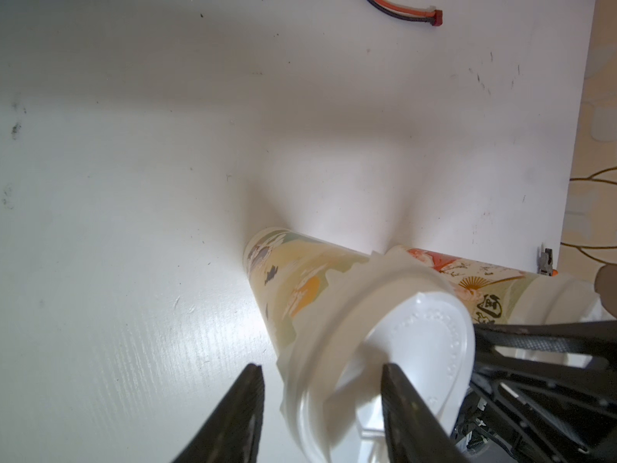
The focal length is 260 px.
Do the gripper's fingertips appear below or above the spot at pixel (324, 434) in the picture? In the picture, the gripper's fingertips are above the spot at pixel (324, 434).
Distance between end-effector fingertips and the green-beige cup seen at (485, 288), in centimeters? That's about 17.6 centimeters.
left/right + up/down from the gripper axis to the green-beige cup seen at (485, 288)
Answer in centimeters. Move 13.3 centimeters to the right and 4.6 centimeters down.
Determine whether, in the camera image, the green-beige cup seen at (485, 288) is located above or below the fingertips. In the camera image, the green-beige cup seen at (485, 288) is above the fingertips.
